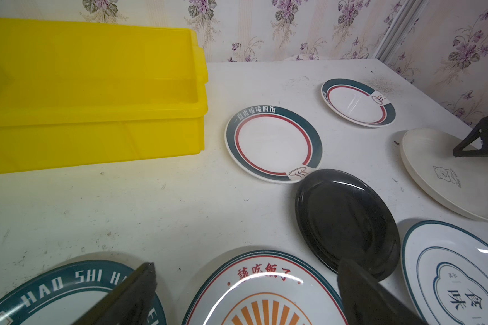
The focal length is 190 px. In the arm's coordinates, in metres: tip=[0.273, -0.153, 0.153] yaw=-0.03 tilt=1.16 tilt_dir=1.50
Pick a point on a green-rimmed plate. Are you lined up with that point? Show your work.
Green-rimmed plate: at (41, 292)
Spot straight below the gripper: (232, 304)
Error right in the image: about -0.183 m
Error up in the image: about 0.008 m
Image right, in the arm's axes = (cos(yaw), sin(yaw)) = (cos(-0.03), sin(-0.03)) = (1.000, -0.030)
Image up, in the arm's axes = (-sin(yaw), cos(yaw)) = (0.030, 1.000)
Move = error right * image right + error up * image up = -0.183 * (1.000, -0.030) + 0.008 * (0.030, 1.000) = (-0.183, 0.013) m
New position = tip + move = (0.273, -0.153) + (-0.183, 0.013) = (0.090, -0.140) m
Length of the move = sqrt((-0.183)^2 + 0.013^2) = 0.183 m
Lined up (within 0.02 m)? 0.183 >= 0.02, so no
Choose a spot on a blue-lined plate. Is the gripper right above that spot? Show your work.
Blue-lined plate: at (459, 285)
Spot straight below the gripper: (232, 304)
Error right in the image: about 0.301 m
Error up in the image: about 0.022 m
Image right, in the arm's axes = (cos(yaw), sin(yaw)) = (cos(-0.03), sin(-0.03)) = (1.000, -0.030)
Image up, in the arm's axes = (-sin(yaw), cos(yaw)) = (0.030, 1.000)
Move = error right * image right + error up * image up = 0.301 * (1.000, -0.030) + 0.022 * (0.030, 1.000) = (0.302, 0.013) m
New position = tip + move = (0.273, -0.153) + (0.302, 0.013) = (0.575, -0.140) m
Length of the move = sqrt(0.302^2 + 0.013^2) = 0.302 m
Lined up (within 0.02 m)? 0.302 >= 0.02, so no
